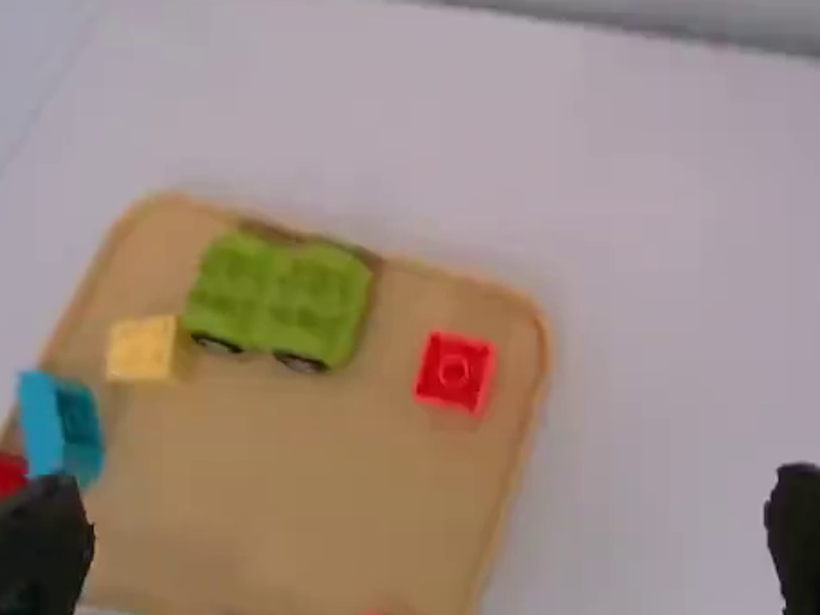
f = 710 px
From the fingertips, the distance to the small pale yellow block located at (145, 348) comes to 314mm.
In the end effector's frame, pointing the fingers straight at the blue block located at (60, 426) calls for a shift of 186mm to the left and 164mm down.
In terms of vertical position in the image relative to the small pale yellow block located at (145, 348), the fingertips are further down.
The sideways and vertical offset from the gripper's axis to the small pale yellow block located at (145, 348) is 149mm to the left and 137mm down.
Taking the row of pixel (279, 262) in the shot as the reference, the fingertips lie below it.
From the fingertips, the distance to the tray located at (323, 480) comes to 262mm.
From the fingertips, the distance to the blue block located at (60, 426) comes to 324mm.
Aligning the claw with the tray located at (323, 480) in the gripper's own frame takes 50mm to the left and 177mm down.
